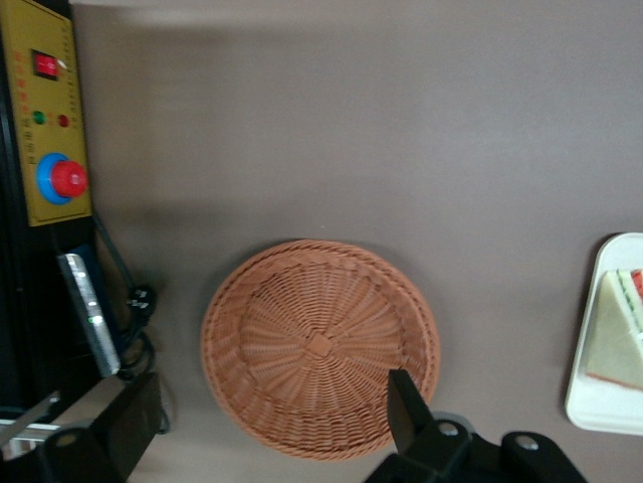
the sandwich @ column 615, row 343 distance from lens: 45 centimeters.
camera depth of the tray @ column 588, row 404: 51 centimeters.
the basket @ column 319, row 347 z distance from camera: 51 centimeters.
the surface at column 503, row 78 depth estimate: 44 centimeters.
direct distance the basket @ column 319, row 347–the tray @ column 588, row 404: 36 centimeters.
